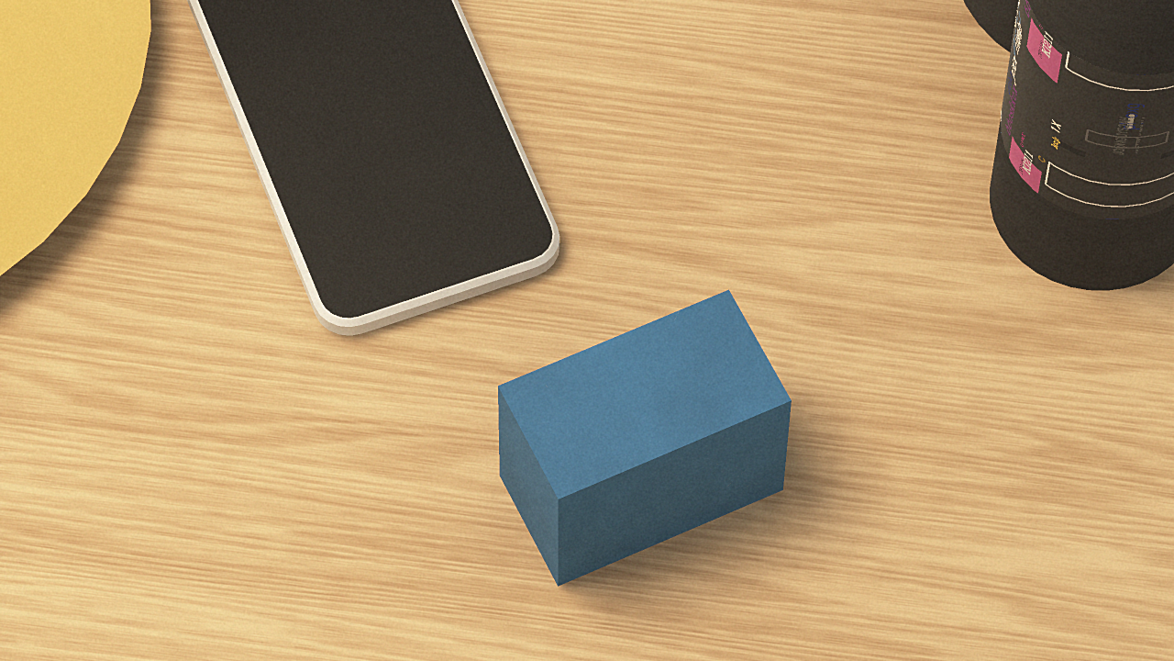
Q: The block near [643, 437] is how far from the camera (m)? Just the number.
A: 1.30
Q: How far is the spot at pixel [119, 31] from where the picture was taken (m)? Just the number.
A: 1.40
Q: At what distance from the camera does the spot at pixel [1013, 80] appear (m)? Just the number.
A: 1.33
Q: how far away is the spot at pixel [147, 337] from the camera in this shot
Give it in m. Just the number.
A: 1.37
Q: Looking at this photo, what's the depth of the spot at pixel [436, 227] (m)? Just the number.
A: 1.38
Q: If I'm looking through this camera, how far away is the spot at pixel [88, 104] (m)? Just the number.
A: 1.39
Q: need distance the block near [643, 437] to the spot at pixel [436, 227]
Give it in m. Just the number.
A: 0.12
